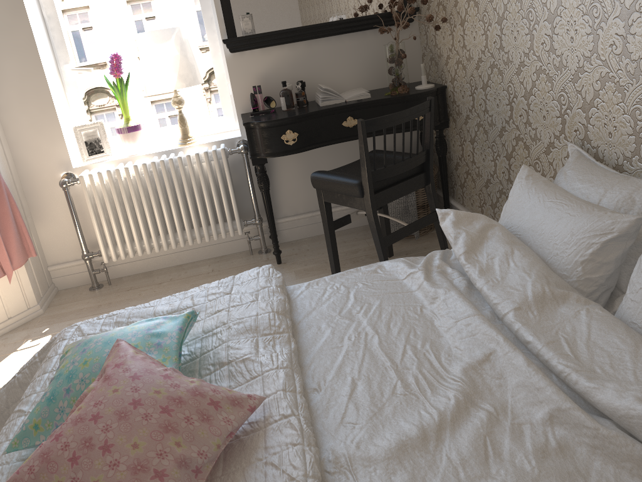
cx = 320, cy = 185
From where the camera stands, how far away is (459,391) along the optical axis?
1.13 meters

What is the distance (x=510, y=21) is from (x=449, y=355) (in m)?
1.44

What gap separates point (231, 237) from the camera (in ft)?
11.0

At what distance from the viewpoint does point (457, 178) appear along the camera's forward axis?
308cm

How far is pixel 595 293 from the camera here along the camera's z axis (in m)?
1.38

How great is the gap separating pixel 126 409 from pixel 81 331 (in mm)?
739

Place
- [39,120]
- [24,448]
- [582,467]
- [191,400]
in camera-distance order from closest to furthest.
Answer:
[582,467]
[191,400]
[24,448]
[39,120]

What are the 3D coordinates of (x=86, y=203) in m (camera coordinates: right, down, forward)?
(-1.34, 0.10, 3.15)

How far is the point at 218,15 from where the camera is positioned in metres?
3.01

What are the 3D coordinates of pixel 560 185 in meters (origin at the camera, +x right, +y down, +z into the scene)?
(0.74, 0.00, 1.71)

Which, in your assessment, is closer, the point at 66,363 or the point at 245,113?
the point at 66,363

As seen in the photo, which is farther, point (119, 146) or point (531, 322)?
point (119, 146)

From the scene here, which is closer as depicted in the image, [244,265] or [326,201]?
[326,201]

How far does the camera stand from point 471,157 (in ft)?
9.26

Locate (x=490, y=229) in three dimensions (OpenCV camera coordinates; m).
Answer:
(0.51, 0.13, 1.65)

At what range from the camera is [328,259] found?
306 cm

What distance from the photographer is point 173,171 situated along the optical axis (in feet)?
9.93

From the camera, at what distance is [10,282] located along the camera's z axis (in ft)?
9.36

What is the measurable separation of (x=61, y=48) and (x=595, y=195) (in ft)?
9.41

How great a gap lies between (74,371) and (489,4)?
2.03 metres

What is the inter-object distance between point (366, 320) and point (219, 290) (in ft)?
1.50

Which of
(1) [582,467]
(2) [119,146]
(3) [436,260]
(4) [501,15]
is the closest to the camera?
(1) [582,467]

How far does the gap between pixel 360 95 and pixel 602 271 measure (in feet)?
5.94
